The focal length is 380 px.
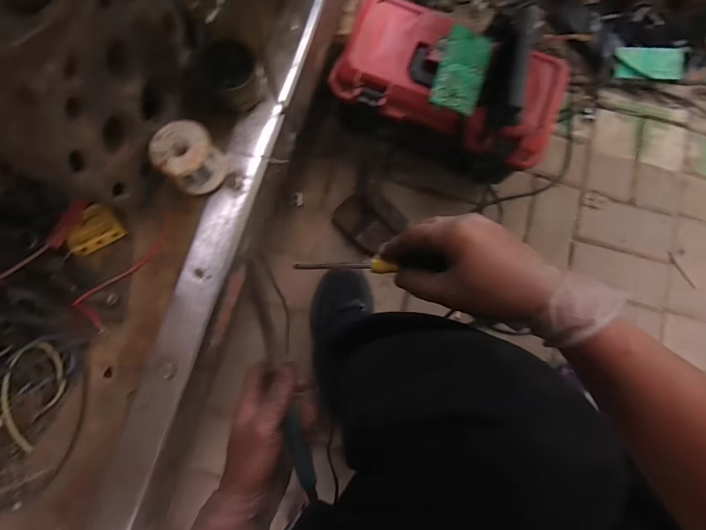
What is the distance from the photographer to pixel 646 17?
78.1 centimetres

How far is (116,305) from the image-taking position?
14.59 inches

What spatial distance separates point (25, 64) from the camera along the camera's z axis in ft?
0.812

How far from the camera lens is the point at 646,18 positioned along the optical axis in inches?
30.79

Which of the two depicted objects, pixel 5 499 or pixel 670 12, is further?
pixel 670 12

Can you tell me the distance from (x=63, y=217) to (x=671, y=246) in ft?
3.216

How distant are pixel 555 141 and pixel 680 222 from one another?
291 millimetres

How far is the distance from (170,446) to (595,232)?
0.821 metres

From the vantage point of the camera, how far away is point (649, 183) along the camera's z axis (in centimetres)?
74.7

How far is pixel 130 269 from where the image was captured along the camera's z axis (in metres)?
0.380

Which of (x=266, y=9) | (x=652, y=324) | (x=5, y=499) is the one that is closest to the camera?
(x=5, y=499)

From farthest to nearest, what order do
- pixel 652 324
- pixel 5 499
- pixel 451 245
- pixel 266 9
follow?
1. pixel 652 324
2. pixel 266 9
3. pixel 5 499
4. pixel 451 245

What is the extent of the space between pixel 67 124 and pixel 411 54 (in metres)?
0.492

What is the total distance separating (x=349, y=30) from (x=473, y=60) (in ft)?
0.656

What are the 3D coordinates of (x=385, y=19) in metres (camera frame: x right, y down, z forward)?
(0.052, -0.389, 0.595)

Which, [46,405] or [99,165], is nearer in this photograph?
[99,165]

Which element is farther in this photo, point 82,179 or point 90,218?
point 90,218

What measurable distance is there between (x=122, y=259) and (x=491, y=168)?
0.549m

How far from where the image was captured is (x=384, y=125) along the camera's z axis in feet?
2.311

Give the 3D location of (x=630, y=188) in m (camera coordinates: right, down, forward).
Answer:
(0.569, -0.158, 0.771)

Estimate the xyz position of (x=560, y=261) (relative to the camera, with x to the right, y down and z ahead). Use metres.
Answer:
(0.407, -0.006, 0.735)

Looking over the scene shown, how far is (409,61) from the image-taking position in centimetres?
58.2

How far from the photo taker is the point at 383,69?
57.3cm
